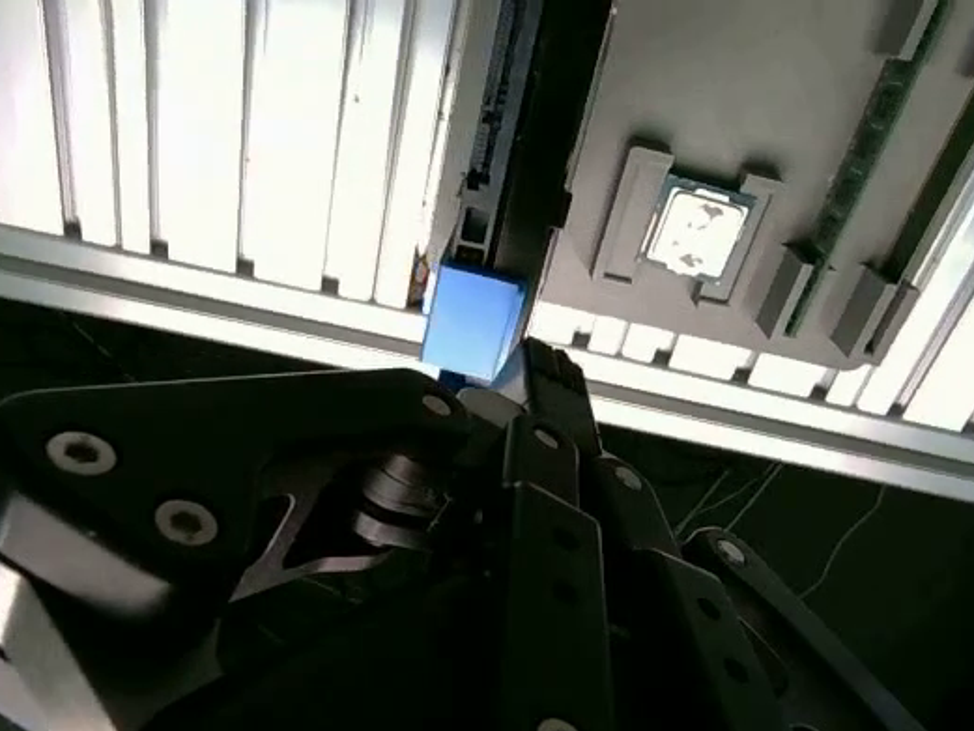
### Do you know how wide the disk @ (473, 318) is?
(A) 22 millimetres (B) 44 millimetres
(A) 22 millimetres

### Which object has the greater depth, the disk @ (473, 318) or the tray @ (632, 96)?
(A) the disk (B) the tray
(B) the tray

### What's the z-distance of the chip @ (701, 229) from the camera?
(A) 299 millimetres (B) 635 millimetres (C) 141 millimetres
(A) 299 millimetres

### What is the true 3D distance from the disk @ (473, 318) to the chip @ (701, 229)?
(A) 57 millimetres (B) 97 millimetres (C) 164 millimetres (D) 34 millimetres
(C) 164 millimetres

